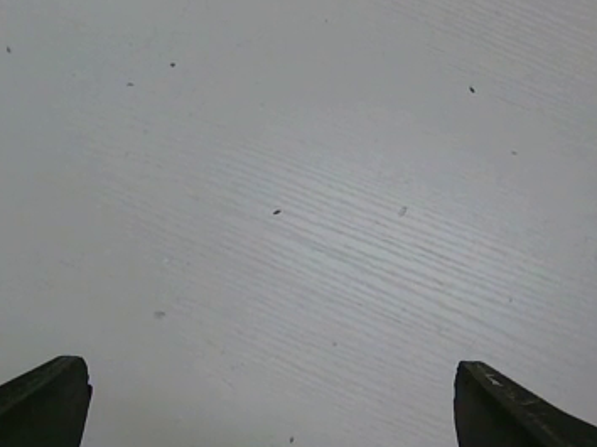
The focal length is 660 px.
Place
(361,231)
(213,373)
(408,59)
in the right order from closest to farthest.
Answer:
(213,373)
(361,231)
(408,59)

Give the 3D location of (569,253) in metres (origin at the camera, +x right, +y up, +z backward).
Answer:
(0.149, -0.017, -0.366)

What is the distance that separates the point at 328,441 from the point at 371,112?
0.181 meters

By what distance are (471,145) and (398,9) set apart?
9.1 cm

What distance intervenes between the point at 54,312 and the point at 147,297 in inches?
1.88

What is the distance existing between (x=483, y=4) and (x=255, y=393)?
261 millimetres

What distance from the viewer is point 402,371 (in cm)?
34.1

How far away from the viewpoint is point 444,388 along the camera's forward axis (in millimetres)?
340

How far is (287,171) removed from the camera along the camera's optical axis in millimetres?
366

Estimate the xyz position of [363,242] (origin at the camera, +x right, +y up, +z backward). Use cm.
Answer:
(3.5, -1.0, -35.8)

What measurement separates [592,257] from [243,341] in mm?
198

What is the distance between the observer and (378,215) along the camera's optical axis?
36.3 centimetres

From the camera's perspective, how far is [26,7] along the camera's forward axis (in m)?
0.379

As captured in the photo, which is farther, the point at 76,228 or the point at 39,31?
the point at 39,31

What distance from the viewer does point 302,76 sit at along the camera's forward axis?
382mm

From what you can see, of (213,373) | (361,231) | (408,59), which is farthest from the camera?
(408,59)

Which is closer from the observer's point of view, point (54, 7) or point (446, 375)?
point (446, 375)

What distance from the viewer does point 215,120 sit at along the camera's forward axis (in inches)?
14.57

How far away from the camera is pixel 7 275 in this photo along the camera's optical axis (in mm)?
338

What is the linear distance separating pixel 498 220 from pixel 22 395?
0.303 meters

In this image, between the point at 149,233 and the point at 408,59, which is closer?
the point at 149,233

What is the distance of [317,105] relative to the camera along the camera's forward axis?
0.378m

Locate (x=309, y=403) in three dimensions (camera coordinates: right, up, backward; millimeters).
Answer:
(6, -92, -332)
